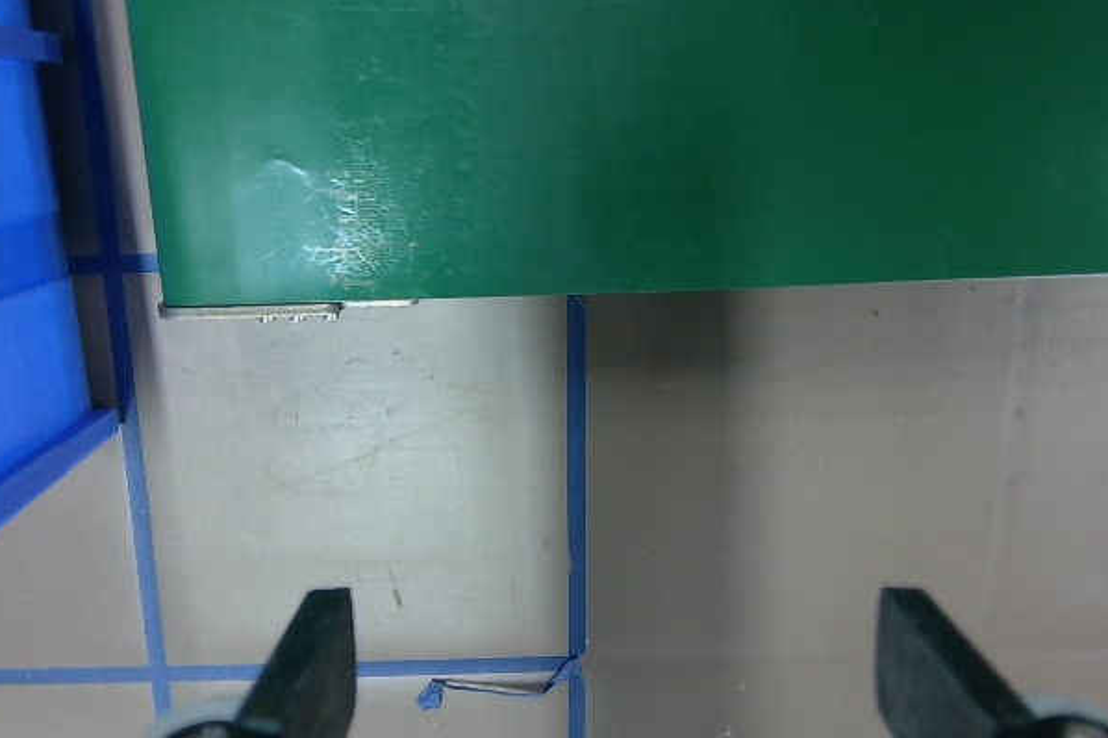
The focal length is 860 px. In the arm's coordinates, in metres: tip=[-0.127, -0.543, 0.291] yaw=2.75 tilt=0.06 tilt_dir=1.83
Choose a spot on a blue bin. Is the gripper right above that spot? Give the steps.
Blue bin: pixel (30, 423)
Going straight down, the gripper lands at: (564, 315)
Error right in the image ≈ -0.250 m
Error up in the image ≈ -0.034 m
Image right, in the arm's axes = (cos(yaw), sin(yaw)) = (cos(2.75), sin(2.75)) = (-0.924, 0.382)
Image up, in the arm's axes = (-sin(yaw), cos(yaw)) = (-0.382, -0.924)
Move = error right × image right + error up × image up = -0.250 × (-0.924, 0.382) + (-0.034) × (-0.382, -0.924) = (0.244, -0.064) m
Target = tip + move = (-0.127, -0.543) + (0.244, -0.064) = (0.117, -0.607) m
Distance to move = √(0.244² + (-0.064)²) = 0.252 m
Lined up (within 0.02 m)? 0.252 ≥ 0.02, so no
